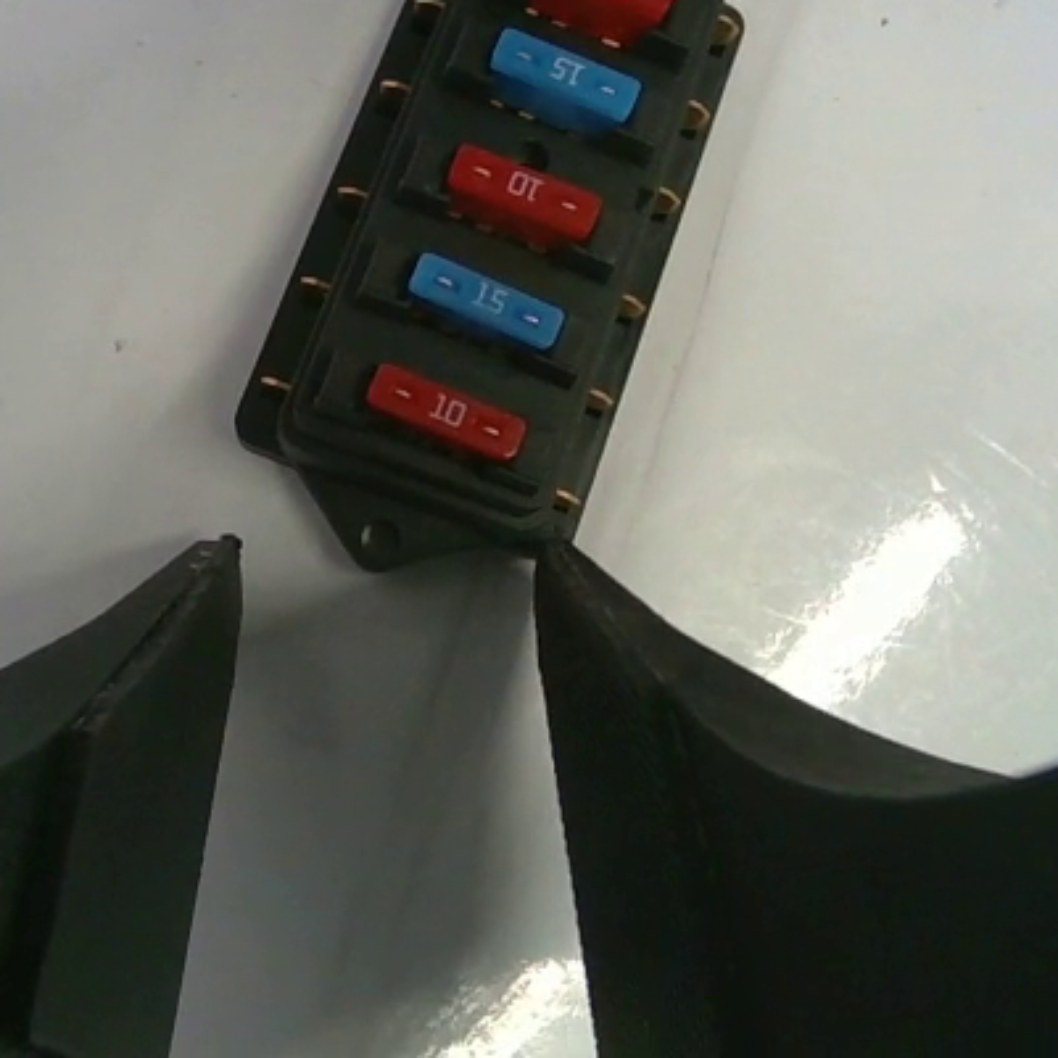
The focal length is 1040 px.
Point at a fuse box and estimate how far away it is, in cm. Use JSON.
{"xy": [441, 370], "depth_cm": 13.7}
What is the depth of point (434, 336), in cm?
13.8
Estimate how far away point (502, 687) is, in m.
0.154
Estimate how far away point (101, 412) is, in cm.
15.5
